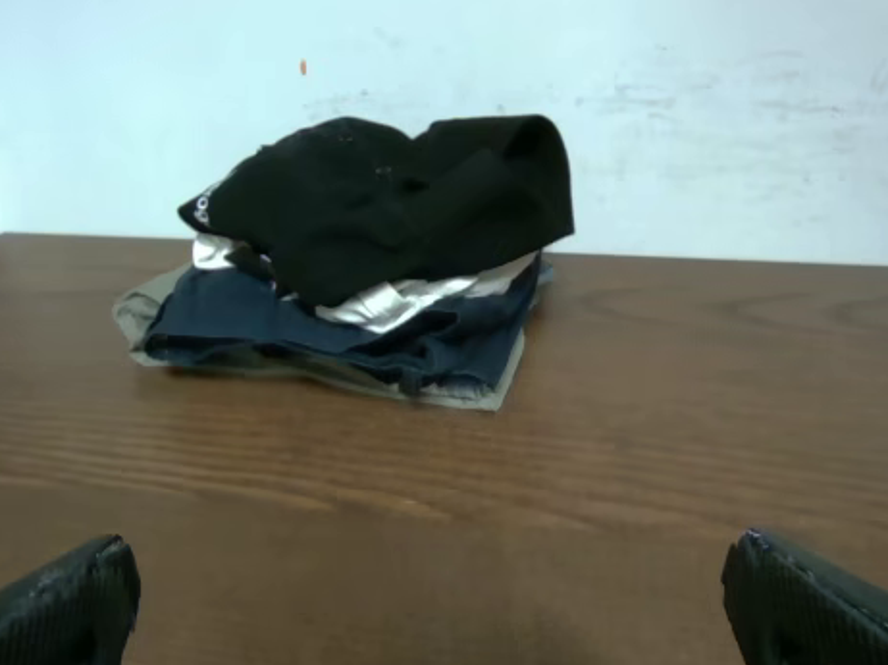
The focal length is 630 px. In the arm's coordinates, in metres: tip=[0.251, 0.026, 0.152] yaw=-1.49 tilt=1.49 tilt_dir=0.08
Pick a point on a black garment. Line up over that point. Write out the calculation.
Black garment: pixel (372, 207)
Going straight down, the gripper lands: below the image
Offset right in the image ≈ -0.035 m
Offset up in the image ≈ 0.303 m
Image right, in the arm's axes = (cos(yaw), sin(yaw)) = (cos(-1.49), sin(-1.49)) = (0.081, -0.997)
Image up, in the arm's axes = (-sin(yaw), cos(yaw)) = (0.997, 0.081)
Move = offset right * image right + offset up * image up = -0.035 * (0.081, -0.997) + 0.303 * (0.997, 0.081) = (0.299, 0.059) m
New position = tip + move = (0.251, 0.026) + (0.299, 0.059) = (0.550, 0.085) m
Distance to move = sqrt(0.299^2 + 0.059^2) = 0.305 m
Already lined up (within 0.02 m)? 0.305 >= 0.02, so no
